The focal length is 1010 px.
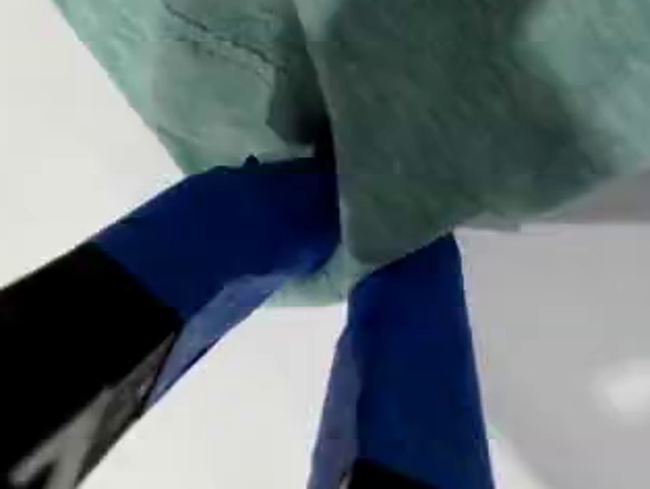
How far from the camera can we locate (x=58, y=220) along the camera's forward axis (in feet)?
0.658

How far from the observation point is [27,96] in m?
0.188

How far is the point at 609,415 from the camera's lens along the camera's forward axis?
15.1cm

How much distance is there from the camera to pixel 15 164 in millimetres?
199

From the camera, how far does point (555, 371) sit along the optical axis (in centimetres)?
15.3

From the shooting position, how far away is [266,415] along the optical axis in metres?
0.195

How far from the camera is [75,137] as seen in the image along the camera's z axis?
0.614ft
